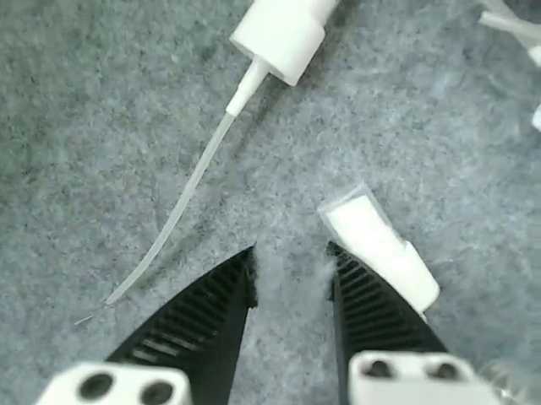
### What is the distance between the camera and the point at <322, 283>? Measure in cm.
14.1

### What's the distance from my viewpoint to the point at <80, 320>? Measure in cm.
16.4

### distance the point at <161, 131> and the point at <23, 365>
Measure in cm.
13.2

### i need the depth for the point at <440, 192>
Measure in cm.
12.7

